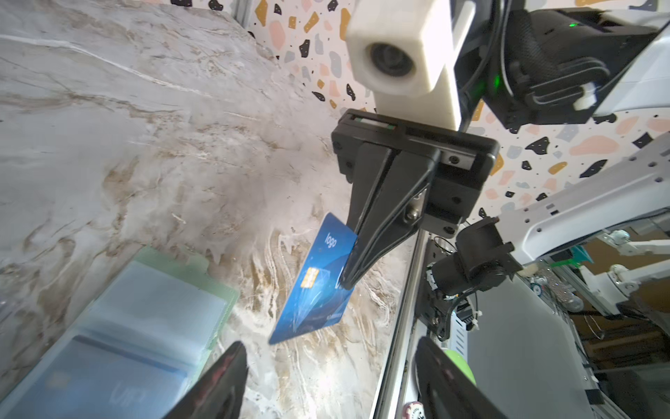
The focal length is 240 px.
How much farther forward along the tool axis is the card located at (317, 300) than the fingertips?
0.027 metres
